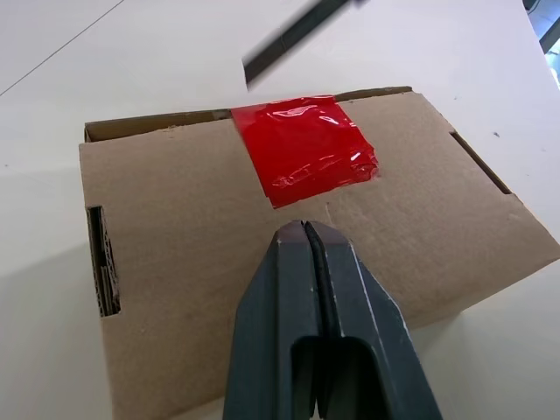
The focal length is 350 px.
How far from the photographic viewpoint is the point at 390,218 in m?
0.112

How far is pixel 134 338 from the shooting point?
0.083 meters

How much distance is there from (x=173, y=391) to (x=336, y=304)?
0.045 meters

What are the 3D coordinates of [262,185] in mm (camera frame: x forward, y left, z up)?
(114, 6, 9)

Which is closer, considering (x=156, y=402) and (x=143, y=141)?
(x=156, y=402)

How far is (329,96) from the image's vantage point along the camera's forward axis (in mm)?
143

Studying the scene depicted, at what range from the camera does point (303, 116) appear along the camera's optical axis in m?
0.133

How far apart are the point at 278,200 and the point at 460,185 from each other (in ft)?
0.221

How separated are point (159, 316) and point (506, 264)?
0.342ft

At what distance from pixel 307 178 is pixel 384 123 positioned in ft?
0.151

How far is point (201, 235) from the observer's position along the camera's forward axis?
101 millimetres

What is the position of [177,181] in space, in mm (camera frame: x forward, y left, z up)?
(111, 33, 10)

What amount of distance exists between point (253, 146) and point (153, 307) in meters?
0.063

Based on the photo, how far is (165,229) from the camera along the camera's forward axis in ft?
0.331

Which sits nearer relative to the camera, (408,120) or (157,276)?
(157,276)

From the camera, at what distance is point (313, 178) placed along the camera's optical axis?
0.117 m

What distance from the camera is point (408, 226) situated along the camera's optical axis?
11.1 cm

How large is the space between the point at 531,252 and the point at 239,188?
0.319ft

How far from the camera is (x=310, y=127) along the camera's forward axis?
130 mm

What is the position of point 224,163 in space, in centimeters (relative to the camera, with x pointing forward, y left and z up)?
(11.7, 1.9, 1.6)

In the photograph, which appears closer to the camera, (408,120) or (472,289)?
(472,289)
